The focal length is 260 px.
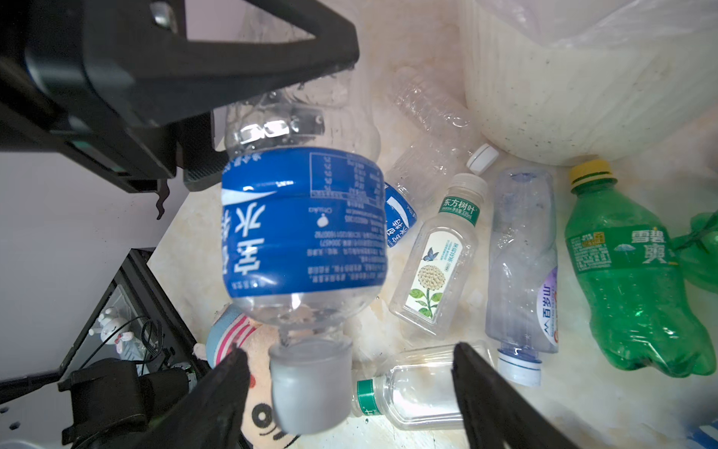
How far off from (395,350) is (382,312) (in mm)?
41

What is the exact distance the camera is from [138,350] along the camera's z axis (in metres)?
0.43

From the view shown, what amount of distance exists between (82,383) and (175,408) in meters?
0.34

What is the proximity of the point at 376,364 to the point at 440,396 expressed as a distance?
0.10 m

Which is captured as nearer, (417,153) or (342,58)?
(342,58)

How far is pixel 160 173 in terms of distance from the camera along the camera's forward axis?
0.10 meters

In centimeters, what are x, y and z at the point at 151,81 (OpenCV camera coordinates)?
(-5.1, -3.3, 6.0)

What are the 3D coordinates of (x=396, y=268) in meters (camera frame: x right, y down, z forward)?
(0.046, 0.051, 0.325)

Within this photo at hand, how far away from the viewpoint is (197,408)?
0.220 ft

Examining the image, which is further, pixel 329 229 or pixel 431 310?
pixel 431 310

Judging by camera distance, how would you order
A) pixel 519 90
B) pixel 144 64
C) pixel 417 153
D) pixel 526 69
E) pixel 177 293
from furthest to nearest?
pixel 177 293
pixel 417 153
pixel 519 90
pixel 526 69
pixel 144 64

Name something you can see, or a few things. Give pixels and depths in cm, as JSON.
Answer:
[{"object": "square bottle", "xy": [436, 264], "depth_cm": 25.0}, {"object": "blue-labelled bottle", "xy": [303, 225], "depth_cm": 7.8}]

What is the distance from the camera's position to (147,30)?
5.8cm

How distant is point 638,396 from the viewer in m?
0.23

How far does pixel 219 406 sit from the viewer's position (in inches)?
2.99

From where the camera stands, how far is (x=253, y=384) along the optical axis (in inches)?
10.00

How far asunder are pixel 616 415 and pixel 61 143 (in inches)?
15.31

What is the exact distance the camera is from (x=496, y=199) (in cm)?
27.9
